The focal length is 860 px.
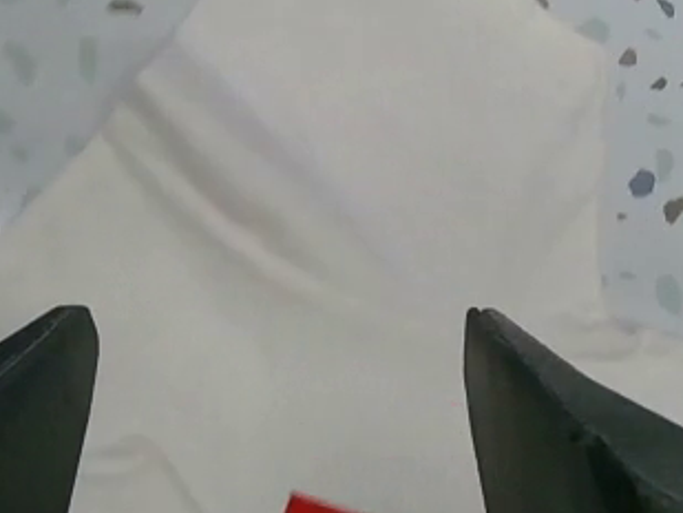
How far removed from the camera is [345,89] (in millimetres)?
384

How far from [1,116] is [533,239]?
23.9cm

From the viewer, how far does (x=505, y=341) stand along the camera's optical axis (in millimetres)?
125

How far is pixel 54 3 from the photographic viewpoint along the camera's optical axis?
1.162ft

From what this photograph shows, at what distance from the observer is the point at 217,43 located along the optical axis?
37.1cm

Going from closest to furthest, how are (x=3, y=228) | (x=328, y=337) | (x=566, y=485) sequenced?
(x=566, y=485) < (x=3, y=228) < (x=328, y=337)

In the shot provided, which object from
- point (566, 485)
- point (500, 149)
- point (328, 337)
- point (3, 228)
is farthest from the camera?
point (500, 149)

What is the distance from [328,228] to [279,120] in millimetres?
52

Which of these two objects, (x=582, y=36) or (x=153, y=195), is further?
(x=582, y=36)

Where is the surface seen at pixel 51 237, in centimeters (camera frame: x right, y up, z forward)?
(-11.7, 0.8, 34.5)

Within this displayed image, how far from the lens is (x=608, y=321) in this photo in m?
0.405

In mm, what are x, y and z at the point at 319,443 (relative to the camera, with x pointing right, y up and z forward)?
(-9, -77, 365)

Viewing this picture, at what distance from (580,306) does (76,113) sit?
240 millimetres

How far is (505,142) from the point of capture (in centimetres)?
40.1

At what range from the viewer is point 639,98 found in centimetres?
42.2

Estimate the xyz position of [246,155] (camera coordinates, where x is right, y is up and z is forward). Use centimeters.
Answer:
(-4.1, 4.4, 36.9)

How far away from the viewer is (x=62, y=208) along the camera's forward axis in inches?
13.68

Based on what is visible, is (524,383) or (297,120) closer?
(524,383)

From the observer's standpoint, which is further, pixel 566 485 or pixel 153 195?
pixel 153 195

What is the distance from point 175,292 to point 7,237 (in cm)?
7.0

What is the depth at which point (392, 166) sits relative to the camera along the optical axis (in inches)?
15.18

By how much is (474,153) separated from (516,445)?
0.294 m

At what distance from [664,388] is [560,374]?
324 millimetres
